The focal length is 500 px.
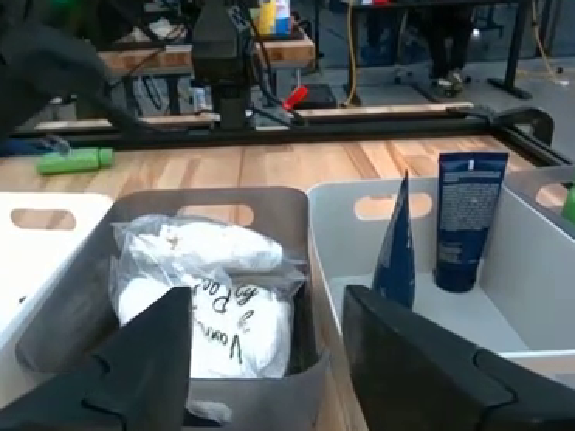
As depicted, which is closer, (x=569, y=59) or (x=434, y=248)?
(x=434, y=248)

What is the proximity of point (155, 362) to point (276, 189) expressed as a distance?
28.6 centimetres

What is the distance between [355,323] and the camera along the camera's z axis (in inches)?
3.83

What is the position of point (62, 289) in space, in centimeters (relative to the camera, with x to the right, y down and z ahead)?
(-12.8, 4.2, 27.4)

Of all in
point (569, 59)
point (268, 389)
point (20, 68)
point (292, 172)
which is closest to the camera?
point (268, 389)

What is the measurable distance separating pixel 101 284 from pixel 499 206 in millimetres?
274

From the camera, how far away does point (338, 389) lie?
299mm

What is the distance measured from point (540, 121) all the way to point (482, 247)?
41.6 cm

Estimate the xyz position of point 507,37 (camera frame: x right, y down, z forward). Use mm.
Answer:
(1889, -1537, 4647)

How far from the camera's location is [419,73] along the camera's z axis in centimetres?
439.1

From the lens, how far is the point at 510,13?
14.953 feet

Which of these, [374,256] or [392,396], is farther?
[374,256]

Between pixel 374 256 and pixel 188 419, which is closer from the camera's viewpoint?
pixel 188 419

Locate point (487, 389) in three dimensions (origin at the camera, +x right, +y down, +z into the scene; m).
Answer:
(0.025, 0.022, 0.065)

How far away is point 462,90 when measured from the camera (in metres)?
4.160

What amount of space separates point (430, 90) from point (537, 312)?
3867 millimetres

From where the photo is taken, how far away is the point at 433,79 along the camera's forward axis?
4092 millimetres

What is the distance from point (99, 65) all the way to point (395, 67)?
4280mm

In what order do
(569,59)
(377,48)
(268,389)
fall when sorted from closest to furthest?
(268,389)
(377,48)
(569,59)

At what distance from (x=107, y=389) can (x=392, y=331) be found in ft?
0.148

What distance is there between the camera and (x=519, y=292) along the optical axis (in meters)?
0.345

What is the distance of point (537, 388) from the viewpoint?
66 mm

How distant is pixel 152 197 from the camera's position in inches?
14.34
